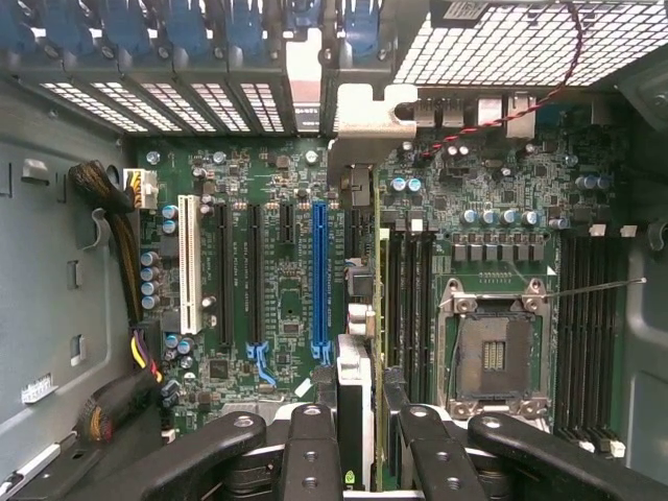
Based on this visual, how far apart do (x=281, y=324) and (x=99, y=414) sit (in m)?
0.111

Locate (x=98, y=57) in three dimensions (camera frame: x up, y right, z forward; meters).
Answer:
(0.073, -0.087, 0.150)

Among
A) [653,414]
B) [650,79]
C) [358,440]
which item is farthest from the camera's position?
[653,414]

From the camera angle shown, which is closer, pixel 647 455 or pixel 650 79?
pixel 650 79

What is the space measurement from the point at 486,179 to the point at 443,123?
0.049m

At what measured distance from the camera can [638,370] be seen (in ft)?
0.878

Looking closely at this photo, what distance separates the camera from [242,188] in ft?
0.863

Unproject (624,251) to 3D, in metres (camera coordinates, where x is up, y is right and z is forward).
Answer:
(0.003, 0.196, 0.273)

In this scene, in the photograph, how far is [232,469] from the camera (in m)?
0.094

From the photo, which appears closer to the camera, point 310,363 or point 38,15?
point 38,15

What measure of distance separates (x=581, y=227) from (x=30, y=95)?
301 mm

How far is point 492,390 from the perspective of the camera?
0.273m

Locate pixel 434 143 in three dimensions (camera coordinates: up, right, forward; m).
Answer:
(0.072, 0.066, 0.265)

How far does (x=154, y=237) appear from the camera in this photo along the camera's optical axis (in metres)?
0.263

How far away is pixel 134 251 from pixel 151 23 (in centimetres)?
14.5

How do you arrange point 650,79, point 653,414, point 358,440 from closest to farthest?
point 358,440 → point 650,79 → point 653,414

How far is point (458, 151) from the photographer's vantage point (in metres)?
0.256

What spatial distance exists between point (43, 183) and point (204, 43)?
0.101m

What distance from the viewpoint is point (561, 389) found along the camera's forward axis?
0.272 m

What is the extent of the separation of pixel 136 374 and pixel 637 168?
1.074 ft

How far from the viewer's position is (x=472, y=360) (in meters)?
0.272

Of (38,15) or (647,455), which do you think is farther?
(647,455)

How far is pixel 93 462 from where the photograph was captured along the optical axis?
184mm
